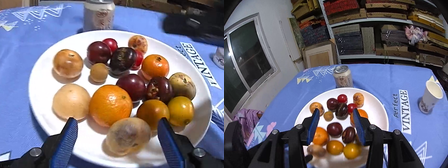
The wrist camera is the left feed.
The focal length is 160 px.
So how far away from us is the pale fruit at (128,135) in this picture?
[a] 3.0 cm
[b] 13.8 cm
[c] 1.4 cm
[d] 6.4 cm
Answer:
[b] 13.8 cm
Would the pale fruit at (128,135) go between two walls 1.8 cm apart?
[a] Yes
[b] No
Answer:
[b] No
